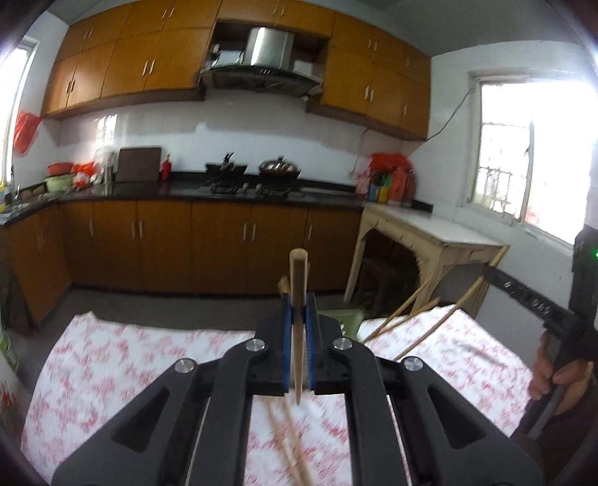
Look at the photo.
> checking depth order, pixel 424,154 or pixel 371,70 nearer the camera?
Pixel 371,70.
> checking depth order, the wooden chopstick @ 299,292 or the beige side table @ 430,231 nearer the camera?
The wooden chopstick.
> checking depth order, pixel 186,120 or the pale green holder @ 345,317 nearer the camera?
The pale green holder @ 345,317.
